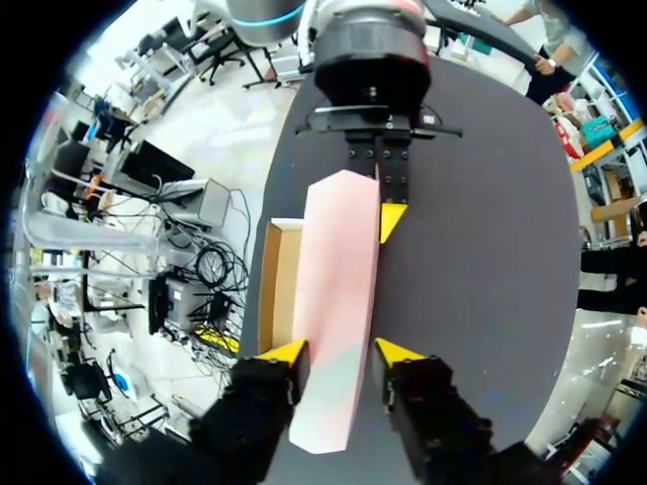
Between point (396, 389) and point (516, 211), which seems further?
point (516, 211)

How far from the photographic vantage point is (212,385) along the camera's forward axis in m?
1.11

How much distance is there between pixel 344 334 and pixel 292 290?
0.626ft

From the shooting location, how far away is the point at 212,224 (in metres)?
0.97

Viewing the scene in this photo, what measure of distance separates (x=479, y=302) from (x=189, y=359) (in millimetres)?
1721

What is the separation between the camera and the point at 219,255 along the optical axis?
39.45 inches

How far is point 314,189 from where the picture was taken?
0.13 metres

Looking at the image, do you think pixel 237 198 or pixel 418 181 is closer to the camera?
pixel 418 181

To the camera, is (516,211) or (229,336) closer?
(516,211)

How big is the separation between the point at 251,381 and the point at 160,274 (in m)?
1.23

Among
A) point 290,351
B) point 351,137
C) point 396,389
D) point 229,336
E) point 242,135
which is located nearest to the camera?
point 396,389

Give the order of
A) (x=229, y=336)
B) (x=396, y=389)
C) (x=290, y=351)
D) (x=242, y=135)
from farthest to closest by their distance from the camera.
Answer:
(x=242, y=135)
(x=229, y=336)
(x=290, y=351)
(x=396, y=389)

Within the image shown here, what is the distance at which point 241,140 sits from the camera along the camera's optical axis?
3.911ft

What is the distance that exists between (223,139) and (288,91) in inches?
24.12

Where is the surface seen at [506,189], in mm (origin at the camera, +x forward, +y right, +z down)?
(279, 307, -127)

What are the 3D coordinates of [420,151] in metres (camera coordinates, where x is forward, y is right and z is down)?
(0.301, 0.136, -0.180)

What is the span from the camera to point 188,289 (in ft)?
2.82

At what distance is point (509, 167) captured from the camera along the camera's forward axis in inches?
11.04

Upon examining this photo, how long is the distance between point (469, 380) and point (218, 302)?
114.3 centimetres

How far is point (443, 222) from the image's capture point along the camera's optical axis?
28.9cm

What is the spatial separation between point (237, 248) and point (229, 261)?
80 millimetres

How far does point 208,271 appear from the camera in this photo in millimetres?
1020

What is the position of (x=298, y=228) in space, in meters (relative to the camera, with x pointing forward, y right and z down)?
(0.298, -0.057, -0.043)
